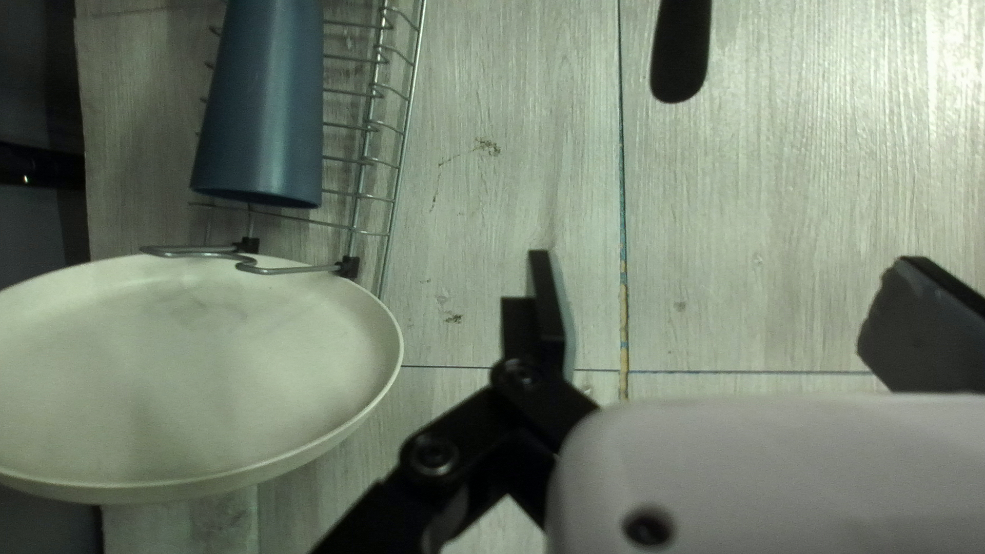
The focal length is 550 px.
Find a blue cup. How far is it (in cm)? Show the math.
Position in the image: (262, 113)
Edge pixels: (208, 102), (322, 104)
Apparent size = sqrt((322 - 208)^2 + (104 - 102)^2) = 114 px
Actual size ≈ 7.4 cm
Distance from the camera = focal length * actual size / apparent size = 550 * 7.4 / 114 = 35.7 cm
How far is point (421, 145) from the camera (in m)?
0.444
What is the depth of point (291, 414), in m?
0.331
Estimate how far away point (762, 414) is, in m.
0.078
